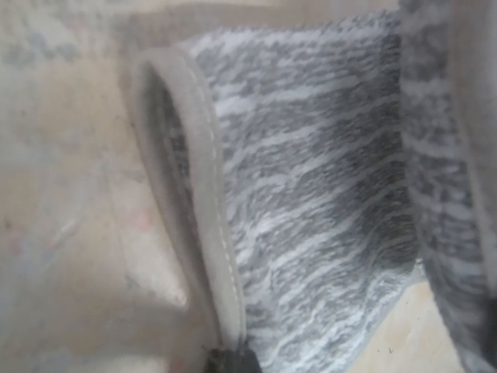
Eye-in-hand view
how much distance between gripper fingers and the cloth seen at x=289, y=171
5.6 cm
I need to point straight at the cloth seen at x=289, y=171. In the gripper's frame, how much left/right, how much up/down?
2.1 cm right; 4.9 cm up
